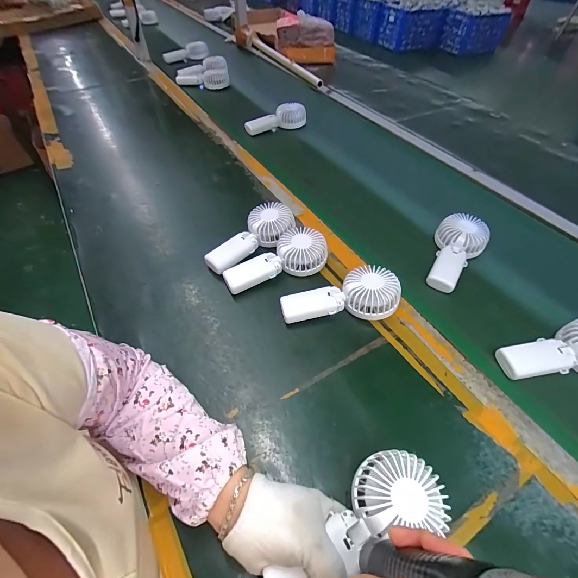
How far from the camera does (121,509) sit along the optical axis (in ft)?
0.837

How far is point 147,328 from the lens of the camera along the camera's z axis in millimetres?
466

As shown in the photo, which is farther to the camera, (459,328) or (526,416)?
(459,328)

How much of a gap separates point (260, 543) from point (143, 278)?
0.426 m

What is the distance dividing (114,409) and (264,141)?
0.770m

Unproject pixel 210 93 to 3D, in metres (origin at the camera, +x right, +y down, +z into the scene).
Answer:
(-0.266, -0.661, 1.055)

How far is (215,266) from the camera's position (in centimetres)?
52.3

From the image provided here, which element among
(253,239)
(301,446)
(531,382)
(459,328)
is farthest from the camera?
(253,239)

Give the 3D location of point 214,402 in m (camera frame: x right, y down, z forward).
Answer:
(-0.096, 0.147, 0.402)

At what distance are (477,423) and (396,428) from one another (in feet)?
0.339

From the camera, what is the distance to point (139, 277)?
0.538 m

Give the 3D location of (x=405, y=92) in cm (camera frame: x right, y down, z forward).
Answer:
(39.1, -65.9, 104.6)

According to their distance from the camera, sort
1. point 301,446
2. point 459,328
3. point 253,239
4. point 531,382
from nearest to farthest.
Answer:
point 301,446, point 531,382, point 459,328, point 253,239

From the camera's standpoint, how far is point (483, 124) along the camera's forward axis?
0.909m

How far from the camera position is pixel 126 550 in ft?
0.804

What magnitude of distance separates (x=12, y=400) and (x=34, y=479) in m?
0.050

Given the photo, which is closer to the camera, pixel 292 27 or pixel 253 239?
pixel 253 239

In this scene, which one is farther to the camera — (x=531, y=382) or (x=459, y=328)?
(x=459, y=328)

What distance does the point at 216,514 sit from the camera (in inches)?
10.94

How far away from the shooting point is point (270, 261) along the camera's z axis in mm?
521

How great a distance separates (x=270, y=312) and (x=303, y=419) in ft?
0.544

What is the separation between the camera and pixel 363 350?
45.4 cm

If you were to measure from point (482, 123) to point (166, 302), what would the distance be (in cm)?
100.7
